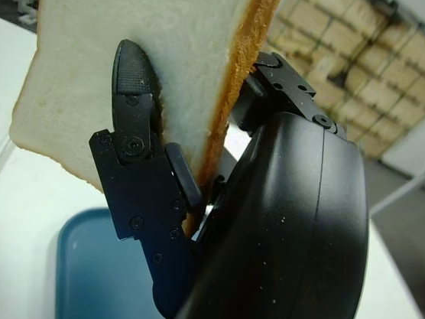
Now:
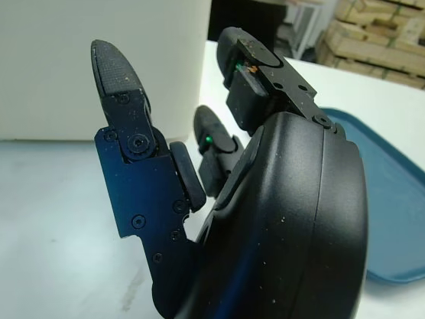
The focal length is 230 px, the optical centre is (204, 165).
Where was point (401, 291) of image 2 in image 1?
out of view
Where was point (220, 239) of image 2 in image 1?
on the gripper
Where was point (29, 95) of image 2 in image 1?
out of view
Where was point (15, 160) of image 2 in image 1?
out of view
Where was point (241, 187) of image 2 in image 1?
on the gripper
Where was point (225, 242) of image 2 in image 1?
on the gripper
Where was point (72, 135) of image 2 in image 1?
out of view
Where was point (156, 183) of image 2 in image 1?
moved
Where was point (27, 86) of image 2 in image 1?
out of view
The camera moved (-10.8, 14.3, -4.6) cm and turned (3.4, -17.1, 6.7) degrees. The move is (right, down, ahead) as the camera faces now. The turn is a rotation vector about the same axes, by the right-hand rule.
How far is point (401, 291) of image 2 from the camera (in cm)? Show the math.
In image 1: out of view, so can't triangulate
Depth: about 16.5 cm
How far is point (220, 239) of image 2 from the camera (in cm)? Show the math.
In image 1: it moves with the camera, so can't triangulate
Depth: about 6.2 cm
